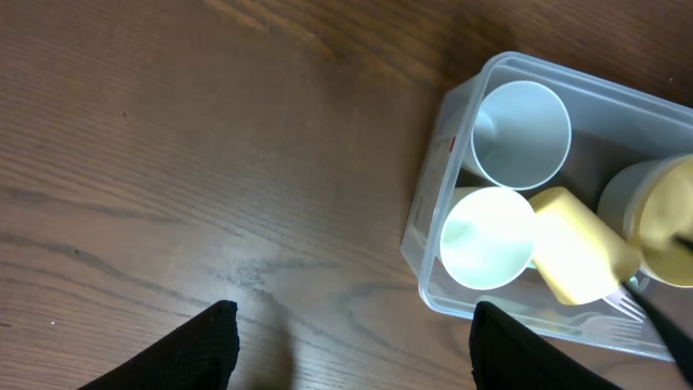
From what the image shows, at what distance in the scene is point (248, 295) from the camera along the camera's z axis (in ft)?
1.082

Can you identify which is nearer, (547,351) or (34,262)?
(547,351)

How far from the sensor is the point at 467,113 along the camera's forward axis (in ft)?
0.786

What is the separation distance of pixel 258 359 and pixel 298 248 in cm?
11.7

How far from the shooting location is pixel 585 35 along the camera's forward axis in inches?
13.33

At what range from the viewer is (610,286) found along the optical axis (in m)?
0.277

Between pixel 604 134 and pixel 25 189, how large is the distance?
531 mm

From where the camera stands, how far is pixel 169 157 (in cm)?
30.4

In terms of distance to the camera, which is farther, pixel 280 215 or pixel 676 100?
pixel 676 100

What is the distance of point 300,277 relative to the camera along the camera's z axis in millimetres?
334

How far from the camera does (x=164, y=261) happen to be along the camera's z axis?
12.42 inches

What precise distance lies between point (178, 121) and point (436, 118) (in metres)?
0.229

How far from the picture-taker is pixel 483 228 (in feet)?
0.854

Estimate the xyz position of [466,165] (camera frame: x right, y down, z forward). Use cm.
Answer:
(9.0, -2.4, 27.5)

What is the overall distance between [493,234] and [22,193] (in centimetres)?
38.4

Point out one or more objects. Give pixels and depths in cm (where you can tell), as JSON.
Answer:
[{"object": "yellow cup", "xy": [579, 248], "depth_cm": 27.9}, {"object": "pale plastic fork", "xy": [628, 309]}, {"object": "container", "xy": [433, 218], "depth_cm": 24.6}, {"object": "table", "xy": [164, 142], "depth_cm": 30.2}]

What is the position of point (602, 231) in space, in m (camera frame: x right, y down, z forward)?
(0.206, 0.029, 0.286)
